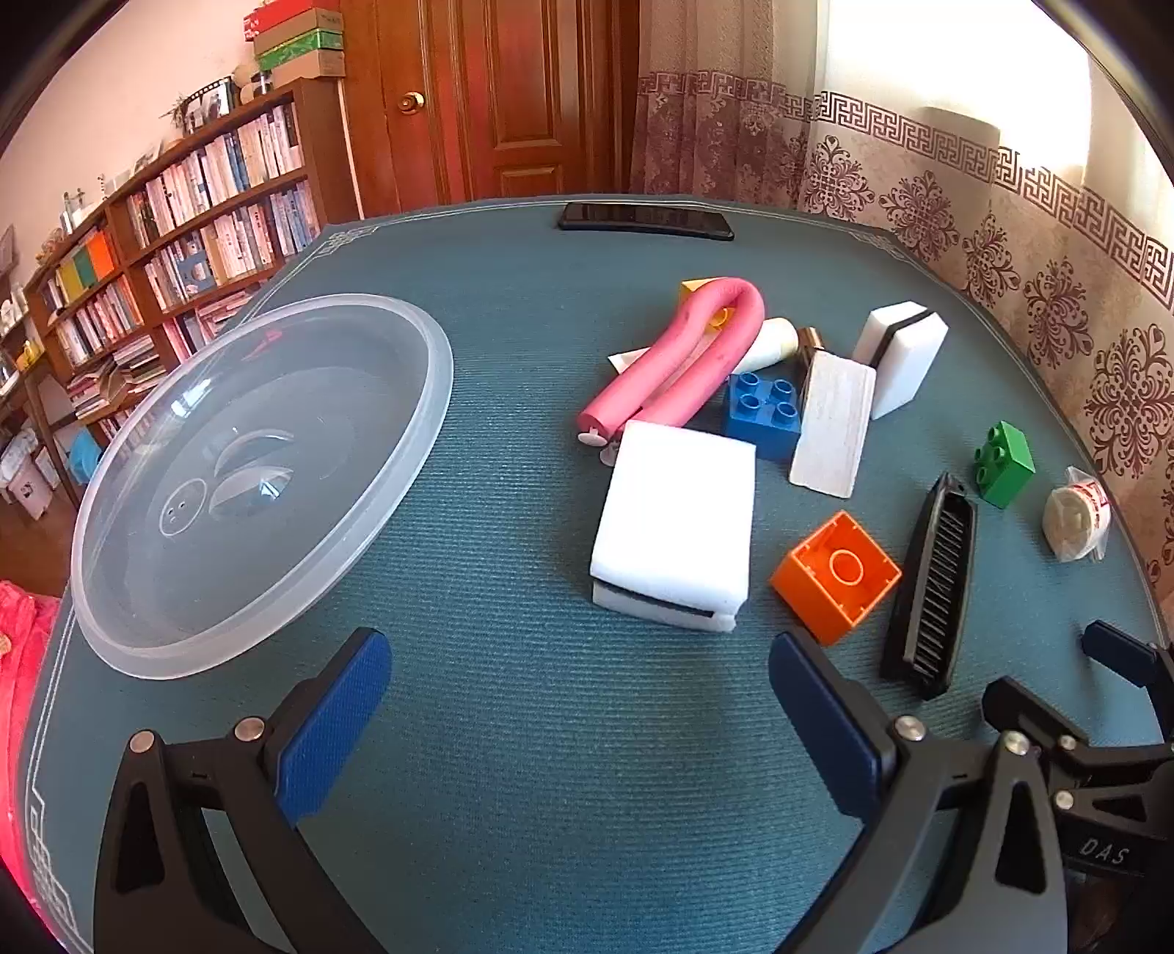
To crop the phone out of this picture while leaving the black comb in, which edge, left or right, should the crop come from?
a. left
b. right
a
In 'from the camera, the white sponge block located at (670, 558) is on the ___ of the black comb', which option is correct, right or left?
a. right
b. left
b
Consider two claims. First: the phone is farther from the lens than the white sponge block located at (670, 558). Second: the white sponge block located at (670, 558) is farther from the lens than the phone. Which one is wrong, the second claim or the first claim?
a. the first claim
b. the second claim
b
Would it be a mistake to say the white sponge block located at (670, 558) is farther from the camera than the phone?
a. no
b. yes
b
To push the orange brick located at (837, 574) off the nearer of the photo's left and right edges, which side of it do I poke, left or right?
a. right
b. left
b
Spin the picture a full turn in its own plane. Which side of the orange brick located at (837, 574) is the phone on then, right or left?
a. left
b. right
a
